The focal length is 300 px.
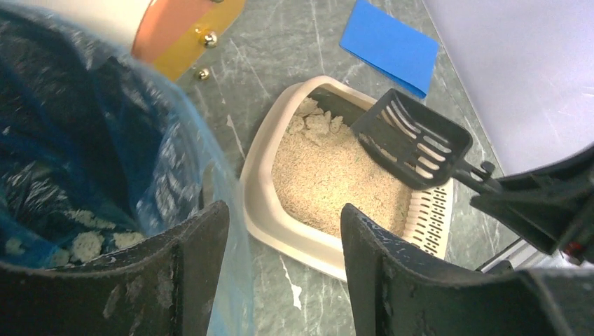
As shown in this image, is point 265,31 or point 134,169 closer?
point 134,169

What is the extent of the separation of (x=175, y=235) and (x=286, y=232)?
0.306 meters

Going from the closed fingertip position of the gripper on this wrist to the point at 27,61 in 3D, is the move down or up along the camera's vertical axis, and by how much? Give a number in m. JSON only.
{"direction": "up", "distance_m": 0.086}

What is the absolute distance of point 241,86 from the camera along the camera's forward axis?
1.707 ft

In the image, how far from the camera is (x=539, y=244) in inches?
10.98

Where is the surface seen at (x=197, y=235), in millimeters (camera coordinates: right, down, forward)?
(-33, 22, 101)

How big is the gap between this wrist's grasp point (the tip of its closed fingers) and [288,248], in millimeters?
297

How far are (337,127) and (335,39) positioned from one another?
0.216 meters

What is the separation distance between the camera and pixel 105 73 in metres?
0.191

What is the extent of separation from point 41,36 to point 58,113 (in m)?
0.063

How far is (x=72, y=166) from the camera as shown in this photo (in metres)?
0.295

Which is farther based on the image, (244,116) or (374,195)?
(374,195)

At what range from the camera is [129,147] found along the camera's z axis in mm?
239

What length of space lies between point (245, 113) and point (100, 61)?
1.073 ft

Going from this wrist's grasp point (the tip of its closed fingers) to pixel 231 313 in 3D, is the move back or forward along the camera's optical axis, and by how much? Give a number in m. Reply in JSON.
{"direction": "forward", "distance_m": 0.036}

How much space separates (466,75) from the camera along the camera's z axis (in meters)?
0.795

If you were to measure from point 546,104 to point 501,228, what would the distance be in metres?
0.293

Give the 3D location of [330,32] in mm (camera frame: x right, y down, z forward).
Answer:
(73, -288, 632)

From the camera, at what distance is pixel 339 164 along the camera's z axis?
538mm

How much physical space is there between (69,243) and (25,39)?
0.855 ft

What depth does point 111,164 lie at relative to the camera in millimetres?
270

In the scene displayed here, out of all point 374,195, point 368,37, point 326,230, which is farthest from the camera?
point 368,37

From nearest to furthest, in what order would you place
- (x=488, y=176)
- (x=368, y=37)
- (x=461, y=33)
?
(x=488, y=176)
(x=368, y=37)
(x=461, y=33)

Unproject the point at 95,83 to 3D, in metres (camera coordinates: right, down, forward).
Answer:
(-0.134, -0.057, 0.199)

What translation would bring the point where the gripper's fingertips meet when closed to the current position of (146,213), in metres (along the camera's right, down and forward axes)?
(-0.082, 0.009, 0.029)

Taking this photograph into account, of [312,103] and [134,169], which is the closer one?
[134,169]

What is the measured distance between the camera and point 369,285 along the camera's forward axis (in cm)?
9.0
